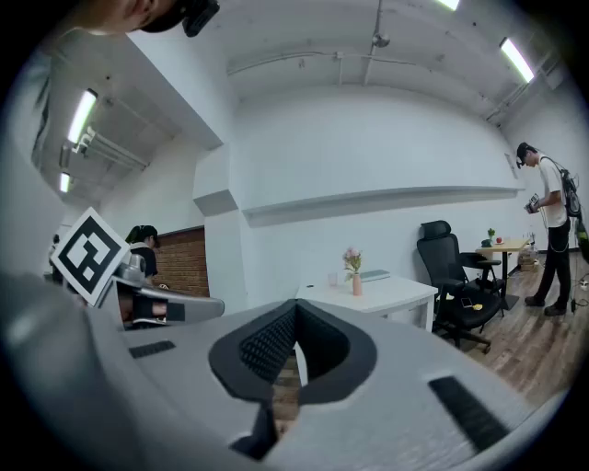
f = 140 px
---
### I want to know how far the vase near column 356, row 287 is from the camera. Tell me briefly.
The vase near column 356, row 287 sits about 74.7 cm away.

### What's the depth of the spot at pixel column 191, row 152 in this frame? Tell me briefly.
Looks like 153.2 cm.

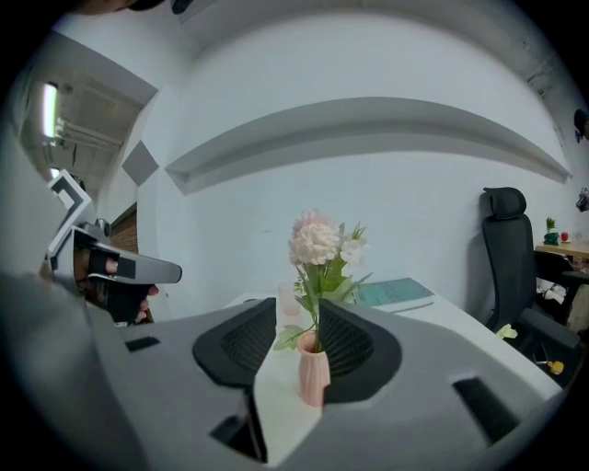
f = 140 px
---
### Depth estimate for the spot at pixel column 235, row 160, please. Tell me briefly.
Roughly 66.1 cm from the viewpoint.

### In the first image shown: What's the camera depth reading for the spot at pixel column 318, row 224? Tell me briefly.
It's about 126.8 cm away.

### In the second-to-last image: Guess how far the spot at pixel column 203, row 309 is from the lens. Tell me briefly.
The spot at pixel column 203, row 309 sits about 12.5 cm away.

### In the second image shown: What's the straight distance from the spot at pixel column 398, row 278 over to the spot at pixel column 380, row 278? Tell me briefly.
Looks like 7.9 cm.

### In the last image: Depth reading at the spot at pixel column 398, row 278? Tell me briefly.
About 48.0 cm from the camera.

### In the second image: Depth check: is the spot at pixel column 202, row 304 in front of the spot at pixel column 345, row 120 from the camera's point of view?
no

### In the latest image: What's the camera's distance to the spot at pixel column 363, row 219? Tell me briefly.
Estimated at 51.5 cm.

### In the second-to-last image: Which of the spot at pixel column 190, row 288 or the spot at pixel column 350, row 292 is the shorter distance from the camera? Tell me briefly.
The spot at pixel column 350, row 292 is closer.

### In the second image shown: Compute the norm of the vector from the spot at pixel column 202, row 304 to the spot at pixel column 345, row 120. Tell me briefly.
Approximately 128.6 cm.

